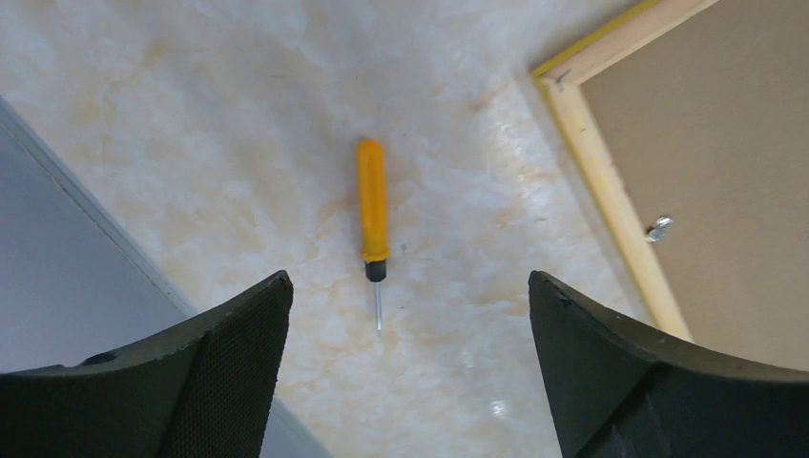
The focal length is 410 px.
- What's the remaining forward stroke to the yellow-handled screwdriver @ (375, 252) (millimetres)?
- 72 mm.
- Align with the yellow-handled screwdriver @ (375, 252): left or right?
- Left.
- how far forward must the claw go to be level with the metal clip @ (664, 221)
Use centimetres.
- 8.6 cm.
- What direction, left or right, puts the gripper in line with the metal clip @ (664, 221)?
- Right.
